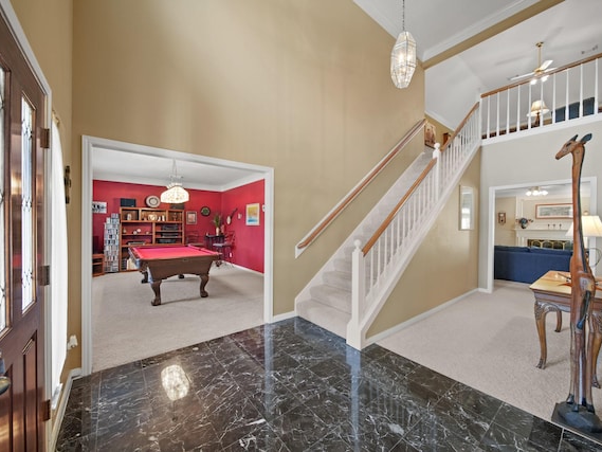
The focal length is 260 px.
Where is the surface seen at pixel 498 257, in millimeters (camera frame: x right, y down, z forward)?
(4593, 739, 6183)

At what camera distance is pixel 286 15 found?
12.1ft

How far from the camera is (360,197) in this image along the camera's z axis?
456cm

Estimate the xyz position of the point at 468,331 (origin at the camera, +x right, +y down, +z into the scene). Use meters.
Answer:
(2.06, 1.31, 3.28)

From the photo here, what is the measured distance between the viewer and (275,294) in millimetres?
3492

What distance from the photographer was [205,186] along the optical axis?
29.0 ft

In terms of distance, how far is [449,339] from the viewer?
3.05 m

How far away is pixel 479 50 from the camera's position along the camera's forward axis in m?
5.94

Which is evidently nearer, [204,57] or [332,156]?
[204,57]

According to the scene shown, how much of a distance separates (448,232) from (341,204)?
172 cm

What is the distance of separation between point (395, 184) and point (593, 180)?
2.91m

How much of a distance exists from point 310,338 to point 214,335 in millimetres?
1151

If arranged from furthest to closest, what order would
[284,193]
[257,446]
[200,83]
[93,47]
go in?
[284,193] → [200,83] → [93,47] → [257,446]

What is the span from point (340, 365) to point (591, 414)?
5.55 feet

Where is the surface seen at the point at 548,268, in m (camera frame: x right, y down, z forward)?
(5.15, 0.88, 5.57)

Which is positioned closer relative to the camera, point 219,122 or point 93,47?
point 93,47

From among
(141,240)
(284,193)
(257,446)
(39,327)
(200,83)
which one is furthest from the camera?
(141,240)

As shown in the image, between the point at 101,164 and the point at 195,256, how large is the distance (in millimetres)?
3909

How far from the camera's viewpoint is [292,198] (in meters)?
3.69

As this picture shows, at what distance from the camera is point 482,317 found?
3.80 metres

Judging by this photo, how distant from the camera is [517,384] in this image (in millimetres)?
2236

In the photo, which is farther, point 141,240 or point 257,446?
point 141,240

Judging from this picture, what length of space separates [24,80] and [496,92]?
6904 millimetres
